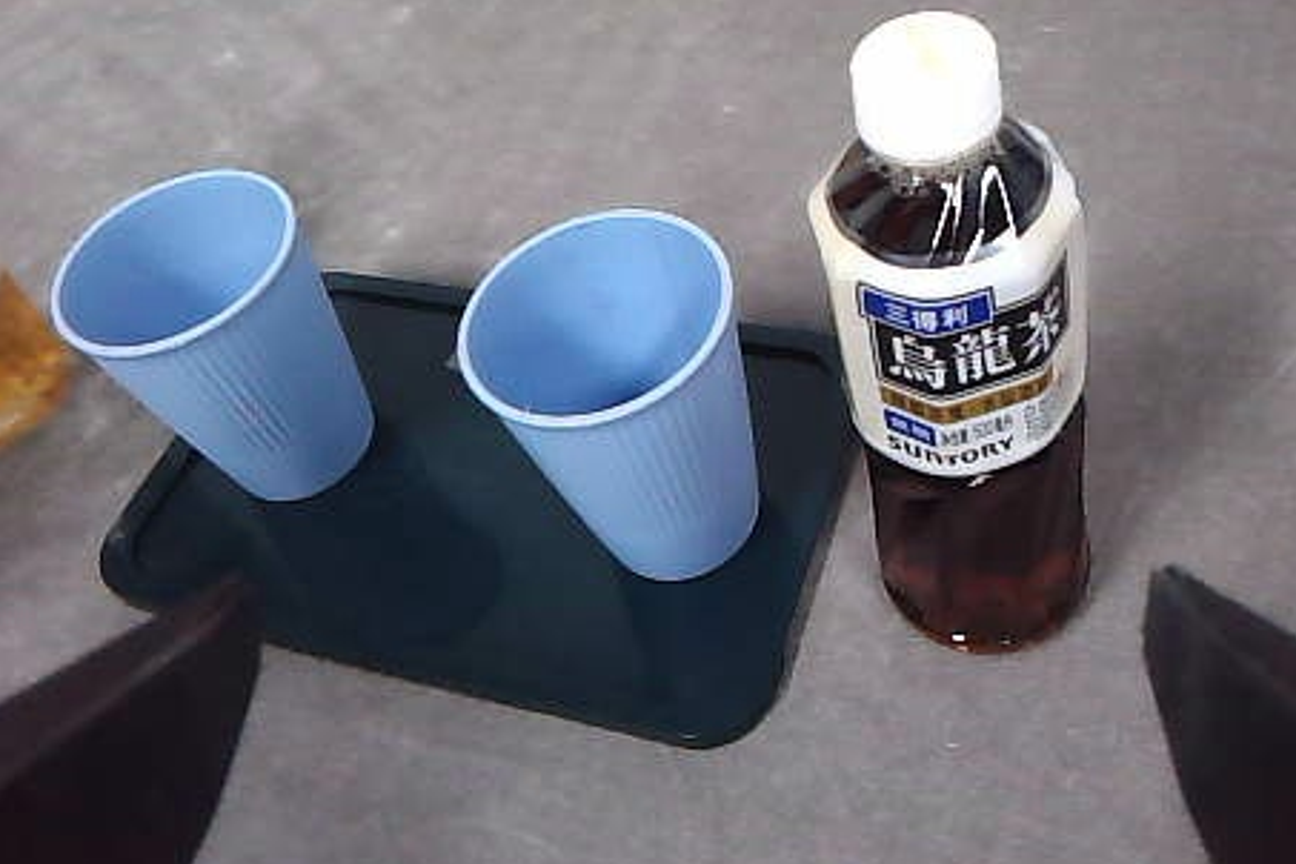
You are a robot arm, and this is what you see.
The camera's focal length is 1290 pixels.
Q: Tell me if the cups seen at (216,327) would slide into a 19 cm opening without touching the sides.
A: Yes
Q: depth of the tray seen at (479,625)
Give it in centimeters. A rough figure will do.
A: 43 cm
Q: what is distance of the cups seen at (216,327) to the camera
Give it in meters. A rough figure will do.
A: 0.41 m
